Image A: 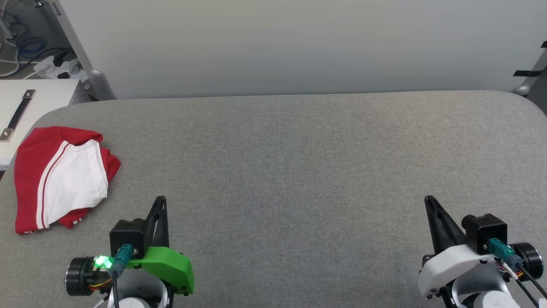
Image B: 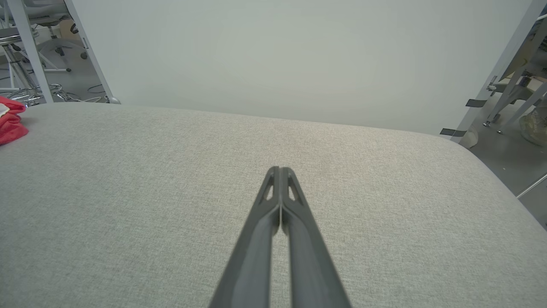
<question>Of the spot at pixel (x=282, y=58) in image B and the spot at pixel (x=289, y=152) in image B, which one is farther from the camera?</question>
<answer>spot at pixel (x=282, y=58) in image B</answer>
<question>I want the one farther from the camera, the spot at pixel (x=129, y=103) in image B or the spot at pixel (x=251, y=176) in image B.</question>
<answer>spot at pixel (x=129, y=103) in image B</answer>
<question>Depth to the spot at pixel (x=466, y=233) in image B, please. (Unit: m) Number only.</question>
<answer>0.244</answer>
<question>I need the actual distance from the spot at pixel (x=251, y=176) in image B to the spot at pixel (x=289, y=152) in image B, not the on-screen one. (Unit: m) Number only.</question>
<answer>0.086</answer>
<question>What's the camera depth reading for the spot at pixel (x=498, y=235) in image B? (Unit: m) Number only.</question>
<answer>0.246</answer>
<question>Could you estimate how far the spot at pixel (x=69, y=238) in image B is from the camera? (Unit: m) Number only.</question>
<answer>0.218</answer>
